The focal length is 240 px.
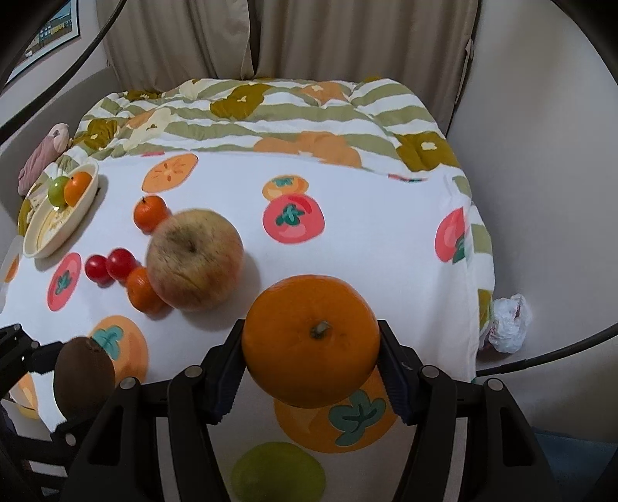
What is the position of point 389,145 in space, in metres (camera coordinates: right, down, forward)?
(0.218, -0.323, 0.564)

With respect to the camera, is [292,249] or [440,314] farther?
[292,249]

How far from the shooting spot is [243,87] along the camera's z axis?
74.8cm

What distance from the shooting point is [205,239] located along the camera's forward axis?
135 mm

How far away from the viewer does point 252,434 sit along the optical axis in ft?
0.410

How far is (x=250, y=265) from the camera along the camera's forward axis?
19.2 centimetres

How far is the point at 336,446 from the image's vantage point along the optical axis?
122 millimetres

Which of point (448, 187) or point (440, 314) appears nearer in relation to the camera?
point (440, 314)

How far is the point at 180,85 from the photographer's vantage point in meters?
0.941

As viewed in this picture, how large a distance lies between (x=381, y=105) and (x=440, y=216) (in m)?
0.755

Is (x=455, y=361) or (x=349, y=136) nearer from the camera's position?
(x=455, y=361)

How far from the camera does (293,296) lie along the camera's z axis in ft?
0.289

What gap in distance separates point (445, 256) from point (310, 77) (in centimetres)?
122.5

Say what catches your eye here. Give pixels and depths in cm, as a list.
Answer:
- white fruit-print cloth [367, 239]: 20.9 cm
- striped quilt [270, 116]: 63.9 cm
- crumpled bag [508, 323]: 42.4 cm

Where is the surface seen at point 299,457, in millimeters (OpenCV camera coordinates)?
(-5, 102, 94)

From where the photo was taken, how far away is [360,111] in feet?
2.039

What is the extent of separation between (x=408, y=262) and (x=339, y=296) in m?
0.133

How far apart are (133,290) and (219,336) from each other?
0.077 meters
